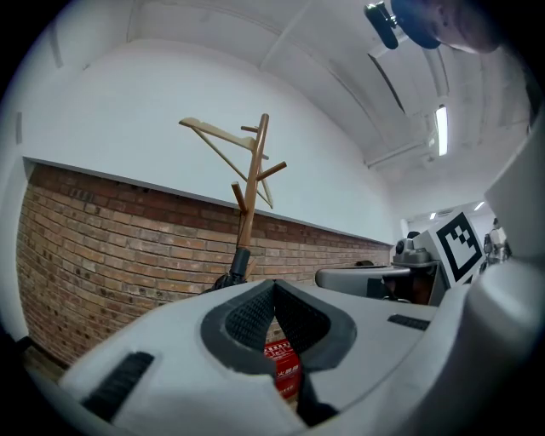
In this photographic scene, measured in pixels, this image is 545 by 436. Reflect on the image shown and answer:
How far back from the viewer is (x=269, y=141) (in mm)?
832

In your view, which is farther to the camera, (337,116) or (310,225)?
(337,116)

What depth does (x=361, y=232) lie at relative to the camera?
1312mm

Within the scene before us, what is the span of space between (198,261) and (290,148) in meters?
0.988

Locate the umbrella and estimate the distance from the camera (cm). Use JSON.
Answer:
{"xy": [237, 267], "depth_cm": 24.9}

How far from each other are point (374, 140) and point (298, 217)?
7.594 feet

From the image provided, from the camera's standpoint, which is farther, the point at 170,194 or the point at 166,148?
the point at 170,194

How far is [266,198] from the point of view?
1.715ft

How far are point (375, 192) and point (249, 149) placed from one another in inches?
95.44

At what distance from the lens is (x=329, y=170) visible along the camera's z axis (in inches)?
45.58

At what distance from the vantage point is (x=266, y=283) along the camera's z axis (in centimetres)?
9.9

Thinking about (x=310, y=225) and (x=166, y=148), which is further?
(x=310, y=225)

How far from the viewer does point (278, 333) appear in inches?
28.28

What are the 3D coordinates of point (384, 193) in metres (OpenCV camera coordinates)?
(2.474, -0.524, 2.303)

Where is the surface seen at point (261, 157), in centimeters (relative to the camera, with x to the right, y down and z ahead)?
(-3.5, -19.0, 38.3)

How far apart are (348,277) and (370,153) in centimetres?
285.5

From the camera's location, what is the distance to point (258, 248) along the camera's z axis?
0.791m

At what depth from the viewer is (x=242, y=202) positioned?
0.965ft
